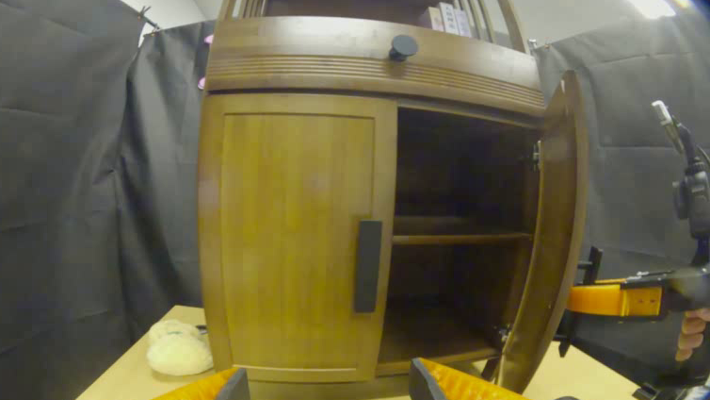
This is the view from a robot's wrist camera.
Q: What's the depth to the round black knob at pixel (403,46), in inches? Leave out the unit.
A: 15.1
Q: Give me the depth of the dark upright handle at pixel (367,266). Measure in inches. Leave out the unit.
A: 16.3
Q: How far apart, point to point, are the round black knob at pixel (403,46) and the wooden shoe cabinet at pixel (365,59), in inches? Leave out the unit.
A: 2.5
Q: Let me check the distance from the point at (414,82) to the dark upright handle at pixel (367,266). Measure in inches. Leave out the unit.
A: 12.5
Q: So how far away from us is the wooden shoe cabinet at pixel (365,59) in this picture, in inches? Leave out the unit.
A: 16.2
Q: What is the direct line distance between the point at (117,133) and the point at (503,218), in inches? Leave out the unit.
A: 55.7
